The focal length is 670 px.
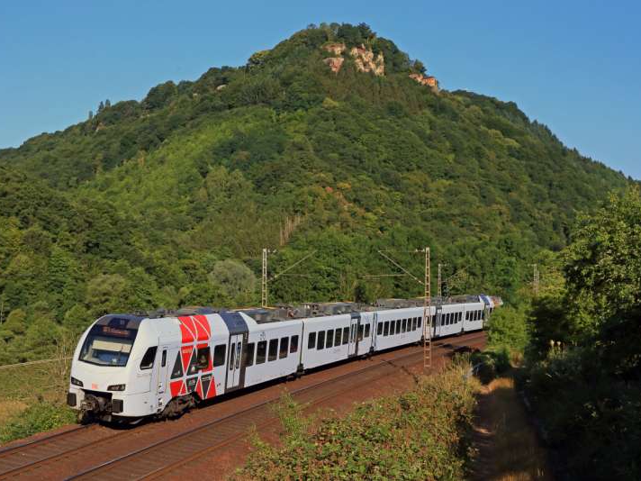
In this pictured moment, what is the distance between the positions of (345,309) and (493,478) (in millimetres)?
19077

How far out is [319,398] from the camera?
24.5 metres

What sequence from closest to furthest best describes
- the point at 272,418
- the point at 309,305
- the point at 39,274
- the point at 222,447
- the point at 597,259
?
the point at 222,447 → the point at 272,418 → the point at 597,259 → the point at 309,305 → the point at 39,274

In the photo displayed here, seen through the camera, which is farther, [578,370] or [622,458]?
[578,370]

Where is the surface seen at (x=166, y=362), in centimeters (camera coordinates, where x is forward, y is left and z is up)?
(1814, 419, -331)

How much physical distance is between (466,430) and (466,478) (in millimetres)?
4094

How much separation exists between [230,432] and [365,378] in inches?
495

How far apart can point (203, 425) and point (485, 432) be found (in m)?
8.73

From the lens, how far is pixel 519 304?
50915 millimetres

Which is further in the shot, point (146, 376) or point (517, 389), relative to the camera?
point (517, 389)

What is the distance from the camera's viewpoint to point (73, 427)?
1720cm

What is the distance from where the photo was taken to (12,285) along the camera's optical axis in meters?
65.5

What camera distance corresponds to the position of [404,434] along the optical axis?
1472 cm

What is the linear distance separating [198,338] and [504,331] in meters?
27.6

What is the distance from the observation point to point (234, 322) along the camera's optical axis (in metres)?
22.1

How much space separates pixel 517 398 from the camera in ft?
82.7

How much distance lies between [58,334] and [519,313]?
32.3 meters

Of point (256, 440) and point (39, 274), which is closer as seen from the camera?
point (256, 440)

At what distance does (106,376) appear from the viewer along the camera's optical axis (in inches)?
667

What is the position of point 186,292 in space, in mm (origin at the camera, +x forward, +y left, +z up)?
(77098, 15393, -5963)

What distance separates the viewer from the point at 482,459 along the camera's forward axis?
17347 mm

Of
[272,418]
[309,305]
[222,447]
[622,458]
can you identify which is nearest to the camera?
[622,458]

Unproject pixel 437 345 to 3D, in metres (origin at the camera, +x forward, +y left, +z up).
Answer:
(47.10, -8.20, -7.33)
